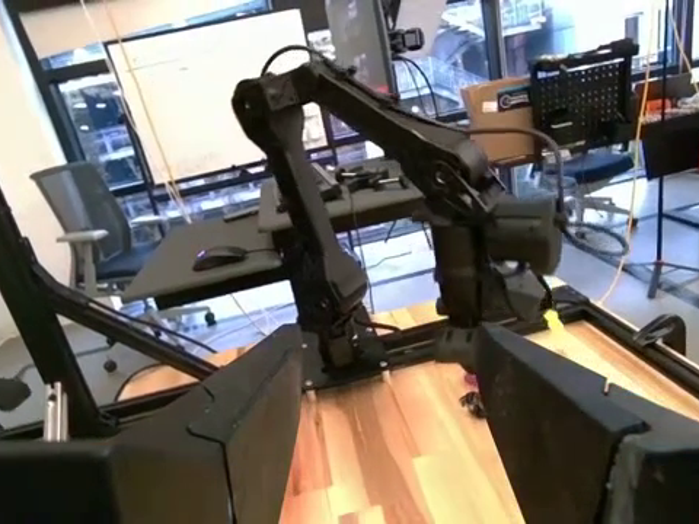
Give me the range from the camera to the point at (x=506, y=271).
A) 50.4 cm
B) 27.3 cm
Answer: A
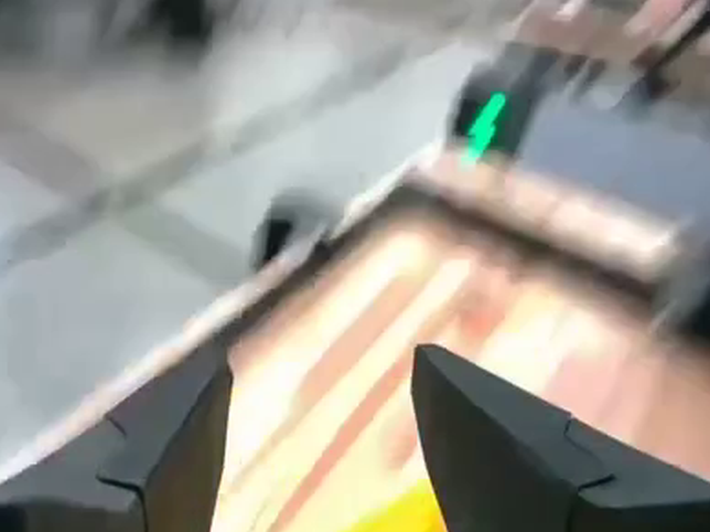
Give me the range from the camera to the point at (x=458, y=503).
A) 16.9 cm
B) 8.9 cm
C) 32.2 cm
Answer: B
